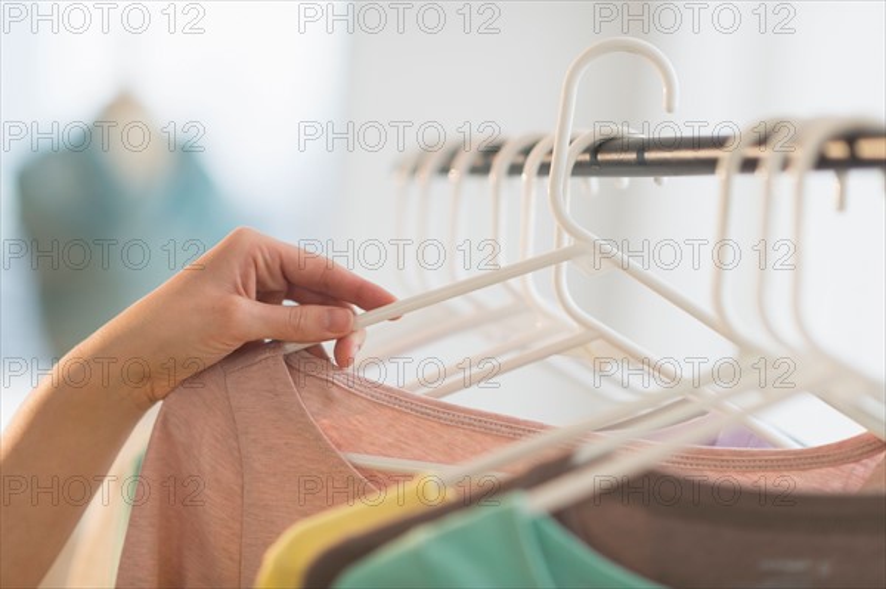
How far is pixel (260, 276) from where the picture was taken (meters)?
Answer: About 1.076 m.
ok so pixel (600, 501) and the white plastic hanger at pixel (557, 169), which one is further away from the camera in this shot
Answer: The white plastic hanger at pixel (557, 169) is the more distant one.
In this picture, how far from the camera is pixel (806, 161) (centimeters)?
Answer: Pixel (806, 161) sits about 90.1 cm away.
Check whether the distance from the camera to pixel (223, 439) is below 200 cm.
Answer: yes
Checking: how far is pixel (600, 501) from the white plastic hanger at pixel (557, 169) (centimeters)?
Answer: About 23.6 cm apart.
